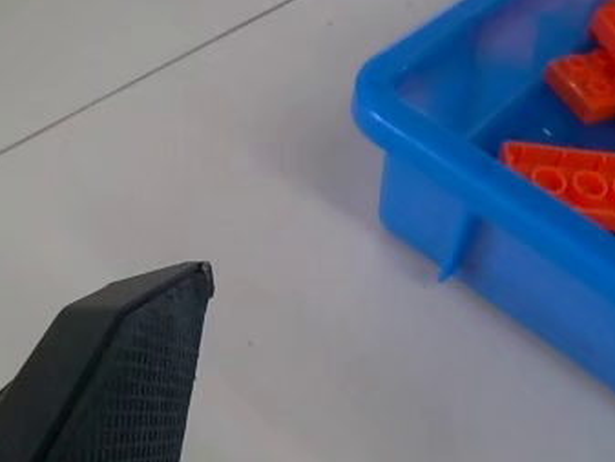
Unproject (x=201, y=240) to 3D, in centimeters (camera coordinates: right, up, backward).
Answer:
(-3.3, -0.3, -23.2)

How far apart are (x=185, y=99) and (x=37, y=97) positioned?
1.97 inches

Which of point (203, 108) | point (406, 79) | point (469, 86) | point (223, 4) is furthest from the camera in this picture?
point (223, 4)

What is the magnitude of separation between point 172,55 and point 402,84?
0.114m

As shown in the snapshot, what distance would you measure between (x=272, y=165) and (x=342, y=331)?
2.67 inches

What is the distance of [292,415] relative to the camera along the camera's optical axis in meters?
0.201

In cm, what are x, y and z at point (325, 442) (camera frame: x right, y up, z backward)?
(0.5, -5.8, -19.7)

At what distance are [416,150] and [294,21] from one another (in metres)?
0.142

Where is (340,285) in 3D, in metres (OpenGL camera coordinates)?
(0.011, -0.017, -0.227)

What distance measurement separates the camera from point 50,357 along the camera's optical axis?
0.074 metres

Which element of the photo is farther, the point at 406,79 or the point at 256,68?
the point at 256,68

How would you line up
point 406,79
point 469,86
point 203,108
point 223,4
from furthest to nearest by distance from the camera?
1. point 223,4
2. point 203,108
3. point 469,86
4. point 406,79

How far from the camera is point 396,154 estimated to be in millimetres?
192

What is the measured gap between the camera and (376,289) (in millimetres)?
226

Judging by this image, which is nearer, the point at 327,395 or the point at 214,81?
the point at 327,395

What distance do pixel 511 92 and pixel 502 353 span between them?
0.362ft

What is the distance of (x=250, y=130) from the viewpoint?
26.4 centimetres

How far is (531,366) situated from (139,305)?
16.0 centimetres

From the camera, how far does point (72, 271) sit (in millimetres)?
223

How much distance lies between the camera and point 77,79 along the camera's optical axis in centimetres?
27.1

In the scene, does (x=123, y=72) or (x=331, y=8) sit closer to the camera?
(x=123, y=72)

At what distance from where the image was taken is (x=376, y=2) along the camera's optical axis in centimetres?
31.9

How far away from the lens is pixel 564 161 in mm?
248
